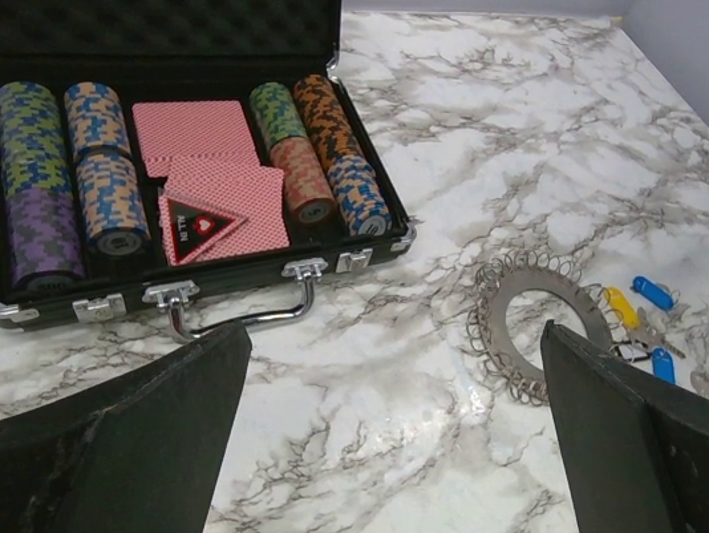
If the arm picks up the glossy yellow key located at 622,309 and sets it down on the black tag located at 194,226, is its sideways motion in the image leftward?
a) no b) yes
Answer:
b
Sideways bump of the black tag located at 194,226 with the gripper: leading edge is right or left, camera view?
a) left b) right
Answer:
a
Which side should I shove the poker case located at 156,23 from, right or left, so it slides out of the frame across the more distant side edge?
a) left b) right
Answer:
a
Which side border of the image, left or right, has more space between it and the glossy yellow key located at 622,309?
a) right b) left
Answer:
b
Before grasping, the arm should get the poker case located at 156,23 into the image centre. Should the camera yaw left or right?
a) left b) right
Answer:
a
